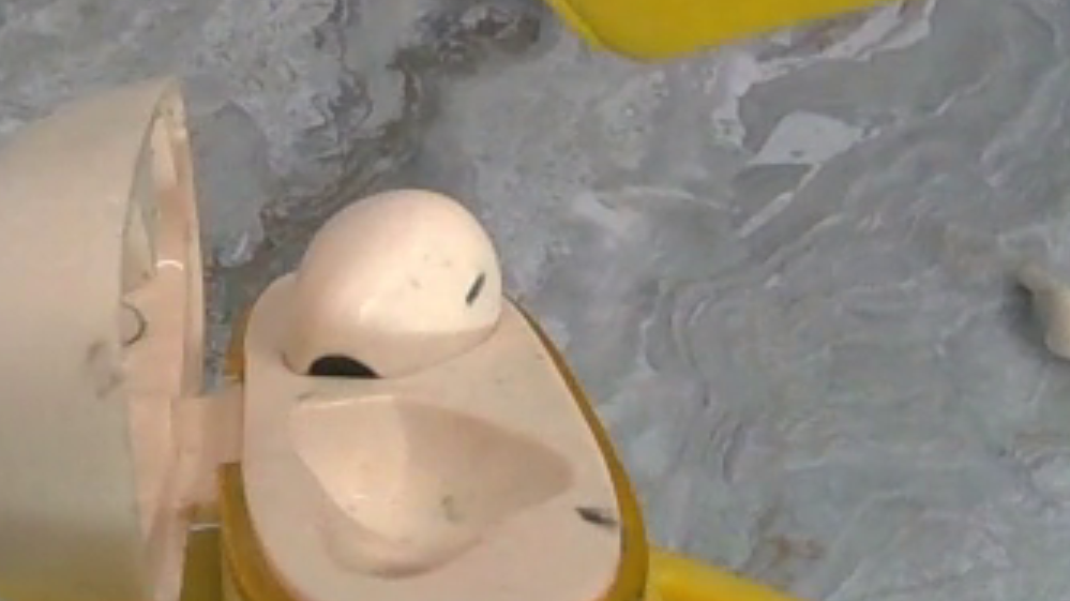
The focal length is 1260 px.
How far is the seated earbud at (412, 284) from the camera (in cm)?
8.0
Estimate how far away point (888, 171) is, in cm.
34.8
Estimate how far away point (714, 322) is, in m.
0.30
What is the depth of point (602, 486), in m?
0.07
